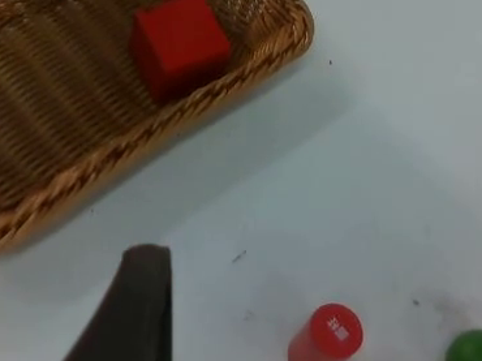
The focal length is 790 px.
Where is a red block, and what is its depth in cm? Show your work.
Location: (181, 50)
Edge pixels: (137, 65), (219, 24)
Size in pixels = sqrt((219 - 137)**2 + (65 - 24)**2) = 92 px
Actual size ~ 6.3 cm
Distance from the camera = focal length * actual size / size in pixels = 790 * 6.3 / 92 = 54.1 cm
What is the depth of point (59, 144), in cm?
52.5
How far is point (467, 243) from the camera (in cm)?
52.6
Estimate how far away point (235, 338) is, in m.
0.48
